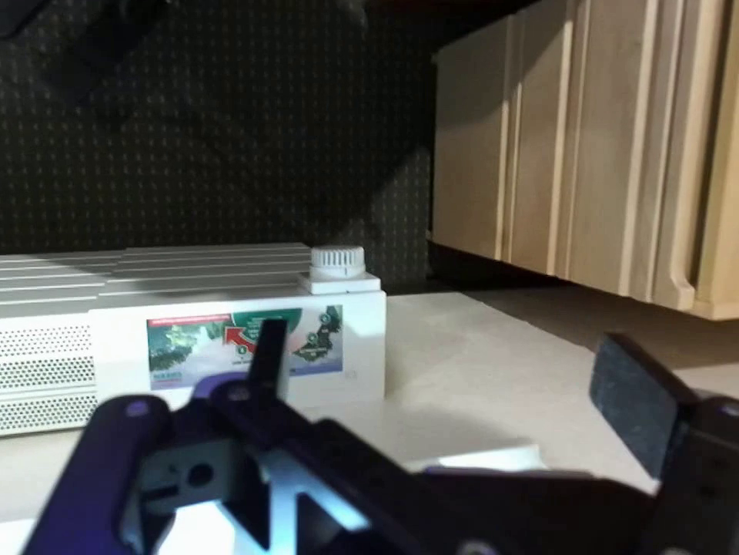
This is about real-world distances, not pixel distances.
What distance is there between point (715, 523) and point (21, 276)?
80.5 centimetres

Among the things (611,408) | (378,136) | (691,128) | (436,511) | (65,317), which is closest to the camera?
(436,511)

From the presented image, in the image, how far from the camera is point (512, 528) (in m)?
0.084

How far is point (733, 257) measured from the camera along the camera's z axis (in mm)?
595

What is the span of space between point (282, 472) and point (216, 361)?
1.635ft

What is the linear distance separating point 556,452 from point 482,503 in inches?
19.72

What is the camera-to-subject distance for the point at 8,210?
1022 millimetres

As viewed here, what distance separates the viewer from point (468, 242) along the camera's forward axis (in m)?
1.122

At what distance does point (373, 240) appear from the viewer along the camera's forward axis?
1249mm

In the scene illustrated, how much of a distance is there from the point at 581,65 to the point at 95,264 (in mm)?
723

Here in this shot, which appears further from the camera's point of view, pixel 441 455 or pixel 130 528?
pixel 441 455

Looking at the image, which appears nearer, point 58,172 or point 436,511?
point 436,511

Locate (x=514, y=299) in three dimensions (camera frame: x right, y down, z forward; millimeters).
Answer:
(298, 45, 1180)

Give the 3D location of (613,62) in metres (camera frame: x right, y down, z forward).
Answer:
(0.300, -0.265, 0.711)

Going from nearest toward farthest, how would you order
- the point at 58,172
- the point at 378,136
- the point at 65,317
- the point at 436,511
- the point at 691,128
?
the point at 436,511 → the point at 65,317 → the point at 691,128 → the point at 58,172 → the point at 378,136

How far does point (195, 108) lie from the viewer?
1084 mm

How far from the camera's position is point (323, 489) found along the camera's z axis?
8.3 centimetres

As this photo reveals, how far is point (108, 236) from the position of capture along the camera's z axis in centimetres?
107.9

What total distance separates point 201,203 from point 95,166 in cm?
20.5

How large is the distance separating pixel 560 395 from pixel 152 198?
825 millimetres

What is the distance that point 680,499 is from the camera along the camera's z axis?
84mm

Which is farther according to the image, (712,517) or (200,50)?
(200,50)

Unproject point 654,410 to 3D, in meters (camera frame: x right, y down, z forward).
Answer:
(0.066, 0.031, 0.133)
